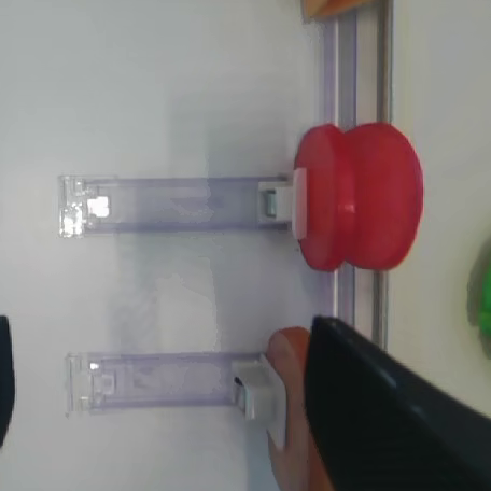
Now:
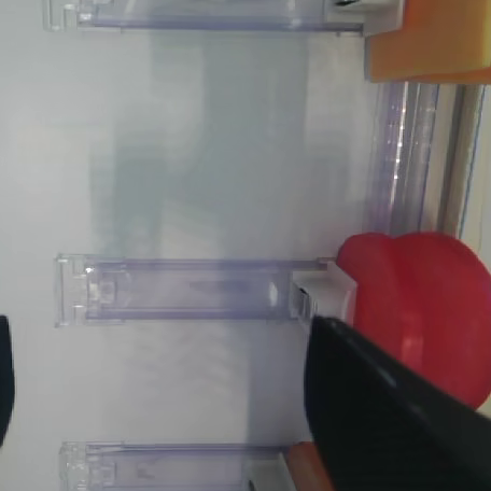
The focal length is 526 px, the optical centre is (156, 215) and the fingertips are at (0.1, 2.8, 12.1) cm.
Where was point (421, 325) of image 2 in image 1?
[358, 193]
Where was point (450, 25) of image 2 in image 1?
out of view
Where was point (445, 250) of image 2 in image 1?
[379, 135]
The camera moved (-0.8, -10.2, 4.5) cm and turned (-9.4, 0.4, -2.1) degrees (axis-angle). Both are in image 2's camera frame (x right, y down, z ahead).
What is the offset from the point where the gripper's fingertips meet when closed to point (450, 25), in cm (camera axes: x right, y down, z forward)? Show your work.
In image 1: out of view, so can't triangulate
Depth by eye ≈ 18.7 cm
Right of the camera ≈ 10.3 cm
Down from the camera ≈ -6.7 cm
From the fingertips = (right, down, depth) - fingertips = (10.3, -6.7, 18.7) - (0.1, 2.8, 12.1) = (10.2, -9.5, 6.6) cm
Would closing now pinch that exact spot? no
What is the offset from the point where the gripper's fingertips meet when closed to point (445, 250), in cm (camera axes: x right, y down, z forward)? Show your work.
In image 1: (379, 135)
Lens distortion: small
With the camera's turn undone = (379, 135) rotated by (9.4, -0.4, 2.1) degrees = (388, 53)
Disparity in y = 53 - 250 = -197 px
Pixels from centre = 53 - 215 = -162 px
Depth = (focal length · move down - pixels from centre · move ahead) / disparity = (526 · (-10.2) - (-162) · 4.5) / (-197) = (-5365.2 - (-729)) / (-197) = -4636.2 / (-197) = 23.5 cm
Right of the camera ≈ 12.7 cm
Down from the camera ≈ 1.6 cm
From the fingertips = (right, down, depth) - fingertips = (12.7, 1.6, 23.5) - (0.1, 2.8, 12.1) = (12.6, -1.2, 11.4) cm
Would closing now pinch that exact spot? no
